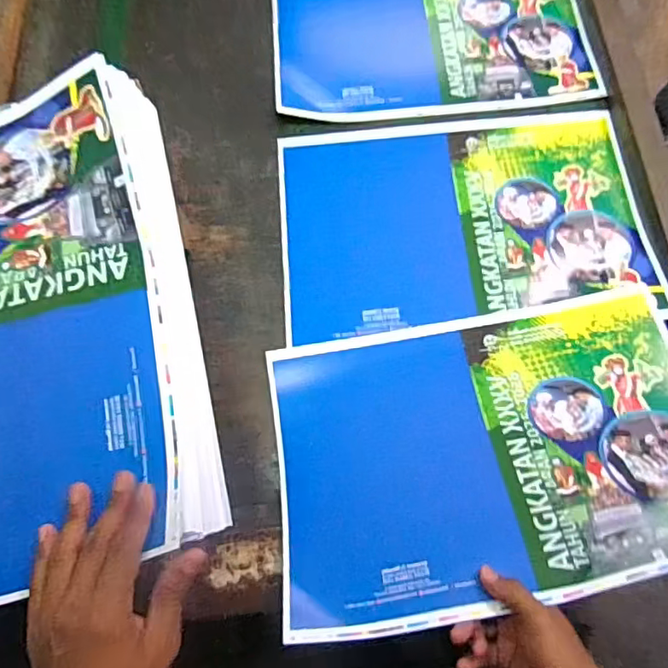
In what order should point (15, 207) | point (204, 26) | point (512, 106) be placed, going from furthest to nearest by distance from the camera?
point (204, 26) → point (512, 106) → point (15, 207)

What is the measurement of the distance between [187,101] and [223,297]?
31.7cm

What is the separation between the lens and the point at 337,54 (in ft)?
2.75

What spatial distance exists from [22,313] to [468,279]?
1.508 feet

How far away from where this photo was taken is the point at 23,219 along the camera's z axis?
21.15 inches

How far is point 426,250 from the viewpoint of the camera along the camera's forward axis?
0.69 metres

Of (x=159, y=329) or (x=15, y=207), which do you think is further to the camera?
(x=15, y=207)

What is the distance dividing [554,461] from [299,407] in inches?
10.99

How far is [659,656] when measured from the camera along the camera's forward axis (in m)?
1.13

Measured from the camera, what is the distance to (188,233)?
0.72 meters

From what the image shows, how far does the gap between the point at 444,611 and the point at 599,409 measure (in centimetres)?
26.6

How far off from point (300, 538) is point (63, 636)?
22.9 centimetres

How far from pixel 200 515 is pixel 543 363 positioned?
0.40m

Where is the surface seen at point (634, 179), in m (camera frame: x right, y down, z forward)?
(0.387, -0.195, 0.696)

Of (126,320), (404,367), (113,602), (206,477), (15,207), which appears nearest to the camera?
(113,602)

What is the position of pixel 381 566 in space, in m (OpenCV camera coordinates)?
(0.046, 0.218, 0.492)

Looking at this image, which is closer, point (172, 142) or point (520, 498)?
point (520, 498)

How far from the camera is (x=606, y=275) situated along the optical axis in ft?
2.12

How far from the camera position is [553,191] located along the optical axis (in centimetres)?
70.4

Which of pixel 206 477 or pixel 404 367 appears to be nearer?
pixel 206 477

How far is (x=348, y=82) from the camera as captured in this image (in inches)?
32.00

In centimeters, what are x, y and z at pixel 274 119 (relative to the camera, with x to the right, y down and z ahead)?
(-7.6, -28.7, 79.0)

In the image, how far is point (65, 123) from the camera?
55.5cm
